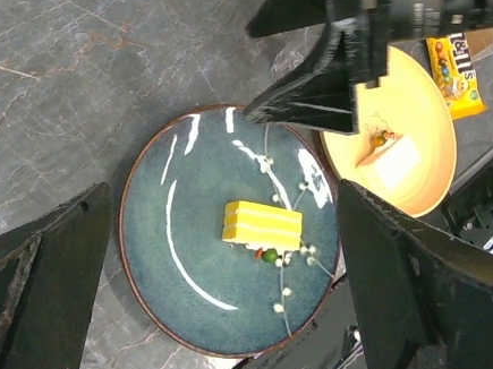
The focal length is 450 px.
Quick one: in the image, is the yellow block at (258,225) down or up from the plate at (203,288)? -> Up
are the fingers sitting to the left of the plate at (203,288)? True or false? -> False
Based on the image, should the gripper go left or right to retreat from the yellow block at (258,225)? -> Left
